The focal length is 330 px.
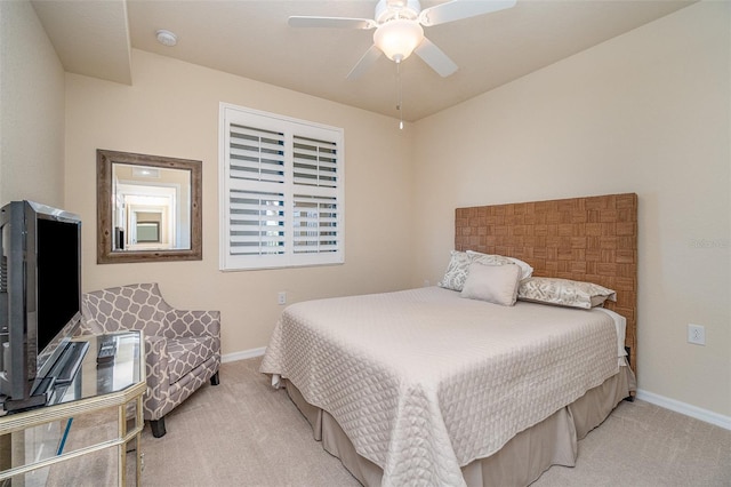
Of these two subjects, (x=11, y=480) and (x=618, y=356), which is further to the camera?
(x=618, y=356)

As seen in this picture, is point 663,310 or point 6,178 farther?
point 663,310

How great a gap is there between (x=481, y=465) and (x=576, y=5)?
272 centimetres

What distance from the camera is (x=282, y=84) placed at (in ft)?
10.8

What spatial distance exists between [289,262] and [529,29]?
9.27 ft

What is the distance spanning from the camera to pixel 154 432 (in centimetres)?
193

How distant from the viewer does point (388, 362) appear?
1407 millimetres

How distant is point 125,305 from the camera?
242 centimetres

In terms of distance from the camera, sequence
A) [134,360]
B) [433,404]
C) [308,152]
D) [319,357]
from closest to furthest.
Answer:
[433,404] → [134,360] → [319,357] → [308,152]

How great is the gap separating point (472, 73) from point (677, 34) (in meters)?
1.38

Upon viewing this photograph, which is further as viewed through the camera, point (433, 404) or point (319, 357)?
point (319, 357)

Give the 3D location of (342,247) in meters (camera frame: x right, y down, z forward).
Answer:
(-0.27, 0.05, 3.81)

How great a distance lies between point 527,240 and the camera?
118 inches

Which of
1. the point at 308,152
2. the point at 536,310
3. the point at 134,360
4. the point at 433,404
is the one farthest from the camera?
the point at 308,152

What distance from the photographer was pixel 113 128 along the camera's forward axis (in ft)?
8.59

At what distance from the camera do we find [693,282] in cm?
218

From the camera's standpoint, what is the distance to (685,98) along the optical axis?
7.24ft

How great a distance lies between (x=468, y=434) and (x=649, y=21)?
2.97 m

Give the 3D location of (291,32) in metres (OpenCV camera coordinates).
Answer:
(-0.54, -1.55, 2.45)

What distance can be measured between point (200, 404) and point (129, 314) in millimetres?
828

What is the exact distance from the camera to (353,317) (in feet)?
6.81

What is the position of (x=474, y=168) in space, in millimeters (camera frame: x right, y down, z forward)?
(1166, -799, 3566)

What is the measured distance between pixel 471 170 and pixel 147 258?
3.19 m
